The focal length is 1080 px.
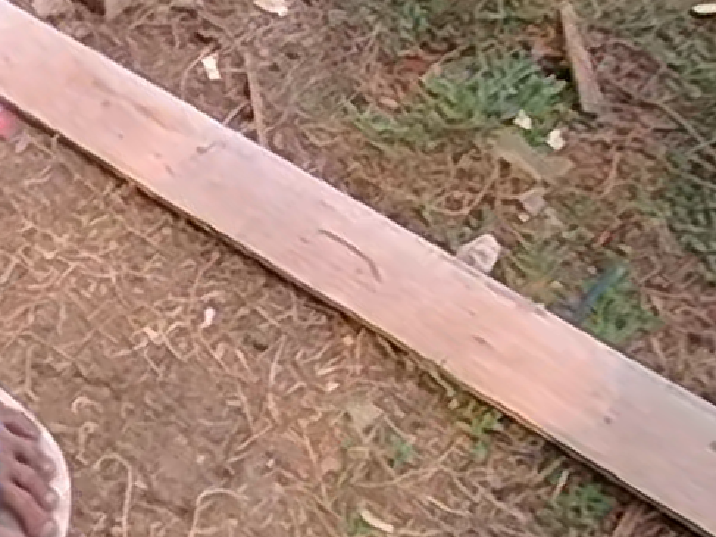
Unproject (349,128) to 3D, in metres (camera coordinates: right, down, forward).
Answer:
(-0.009, -0.123, 0.941)

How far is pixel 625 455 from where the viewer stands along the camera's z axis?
0.76 m

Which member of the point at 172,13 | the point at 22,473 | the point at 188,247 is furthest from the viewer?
the point at 172,13

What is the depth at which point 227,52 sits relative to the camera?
3.224 ft

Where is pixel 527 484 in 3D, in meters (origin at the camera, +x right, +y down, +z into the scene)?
(0.114, 0.148, 0.764)

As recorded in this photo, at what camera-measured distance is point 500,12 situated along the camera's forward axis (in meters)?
1.05

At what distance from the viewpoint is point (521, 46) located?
1.03 meters

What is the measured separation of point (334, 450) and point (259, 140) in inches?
11.69

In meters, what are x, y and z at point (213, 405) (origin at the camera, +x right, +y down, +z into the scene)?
(-0.103, 0.096, 0.762)

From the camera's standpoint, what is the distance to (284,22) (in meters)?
1.02

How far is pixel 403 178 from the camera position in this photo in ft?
2.99

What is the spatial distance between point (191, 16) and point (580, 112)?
0.37 m

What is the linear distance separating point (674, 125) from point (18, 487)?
0.64 metres

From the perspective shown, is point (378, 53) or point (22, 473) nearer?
point (22, 473)

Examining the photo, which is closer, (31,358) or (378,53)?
(31,358)

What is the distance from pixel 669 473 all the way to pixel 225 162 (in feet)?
1.32

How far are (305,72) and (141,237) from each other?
246 mm

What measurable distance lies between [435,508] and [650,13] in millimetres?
574

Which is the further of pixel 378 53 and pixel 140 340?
pixel 378 53

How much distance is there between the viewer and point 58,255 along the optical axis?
80.6 cm

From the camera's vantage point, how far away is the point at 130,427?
73.9 centimetres

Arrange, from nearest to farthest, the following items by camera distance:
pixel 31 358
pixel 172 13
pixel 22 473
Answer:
pixel 22 473
pixel 31 358
pixel 172 13

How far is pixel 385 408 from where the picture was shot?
2.559 feet
